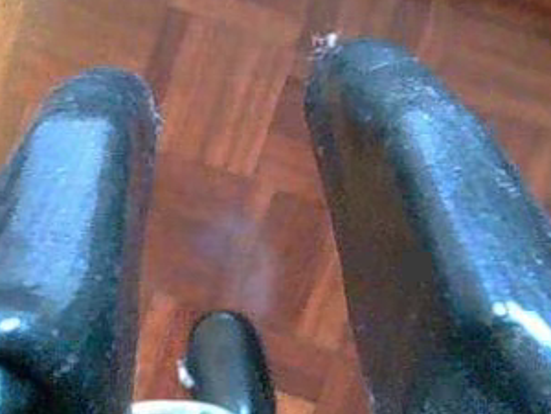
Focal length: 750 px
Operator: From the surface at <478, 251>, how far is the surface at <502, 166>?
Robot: 0.011 m
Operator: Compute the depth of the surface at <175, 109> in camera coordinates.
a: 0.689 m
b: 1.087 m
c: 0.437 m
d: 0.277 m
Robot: a
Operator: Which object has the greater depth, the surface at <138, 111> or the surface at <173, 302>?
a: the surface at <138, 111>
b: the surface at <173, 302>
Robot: b
